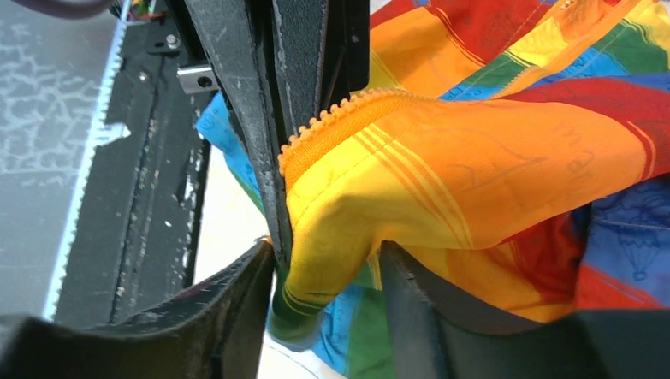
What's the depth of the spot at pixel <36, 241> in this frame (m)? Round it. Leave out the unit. 0.35
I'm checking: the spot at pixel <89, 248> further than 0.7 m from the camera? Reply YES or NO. NO
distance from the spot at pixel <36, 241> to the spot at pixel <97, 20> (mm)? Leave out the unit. 267
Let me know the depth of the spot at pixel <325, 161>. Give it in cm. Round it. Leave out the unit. 10
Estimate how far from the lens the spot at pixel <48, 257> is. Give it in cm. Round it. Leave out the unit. 34
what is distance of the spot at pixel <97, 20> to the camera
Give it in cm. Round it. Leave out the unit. 44
